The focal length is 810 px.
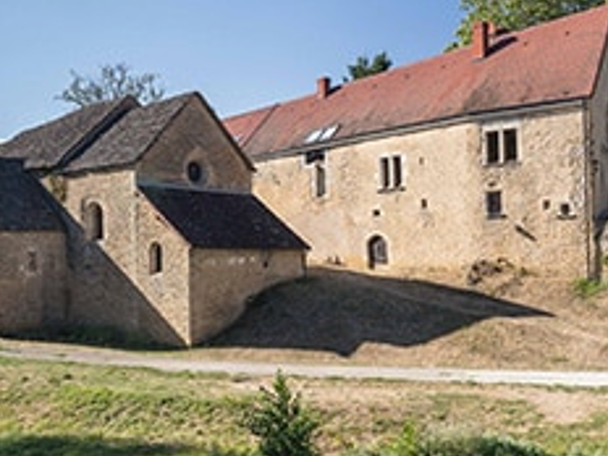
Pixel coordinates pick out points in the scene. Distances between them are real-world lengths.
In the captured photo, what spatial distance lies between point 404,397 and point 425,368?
4471 mm

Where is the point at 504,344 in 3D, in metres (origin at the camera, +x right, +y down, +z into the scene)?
(5.91, 3.47, 23.89)

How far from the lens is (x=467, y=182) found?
31871 millimetres

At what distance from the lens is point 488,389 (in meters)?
18.8

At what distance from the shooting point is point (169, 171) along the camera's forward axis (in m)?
29.3

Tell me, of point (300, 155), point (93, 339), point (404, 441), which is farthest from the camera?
point (300, 155)

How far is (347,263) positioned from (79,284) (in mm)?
12210

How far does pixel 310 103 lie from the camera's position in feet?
138

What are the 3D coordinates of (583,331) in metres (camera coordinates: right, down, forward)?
(8.48, 3.17, 24.69)

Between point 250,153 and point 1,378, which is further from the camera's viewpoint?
point 250,153

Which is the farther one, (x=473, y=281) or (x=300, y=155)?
(x=300, y=155)

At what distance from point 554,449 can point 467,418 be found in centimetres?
198

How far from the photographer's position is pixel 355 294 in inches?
1099

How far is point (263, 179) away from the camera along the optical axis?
40962 mm

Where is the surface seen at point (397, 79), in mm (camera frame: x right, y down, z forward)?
(4302, -6861, 38025)

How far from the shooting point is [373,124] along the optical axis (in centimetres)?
3586

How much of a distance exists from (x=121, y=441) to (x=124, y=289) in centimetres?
1168

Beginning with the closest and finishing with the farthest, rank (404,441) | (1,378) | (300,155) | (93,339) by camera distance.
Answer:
(404,441) → (1,378) → (93,339) → (300,155)

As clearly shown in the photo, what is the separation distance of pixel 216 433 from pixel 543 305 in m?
14.7

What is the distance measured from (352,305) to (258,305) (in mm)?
3297

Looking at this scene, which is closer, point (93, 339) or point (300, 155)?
point (93, 339)

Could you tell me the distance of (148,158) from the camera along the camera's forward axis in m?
28.5

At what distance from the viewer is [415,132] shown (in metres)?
33.8
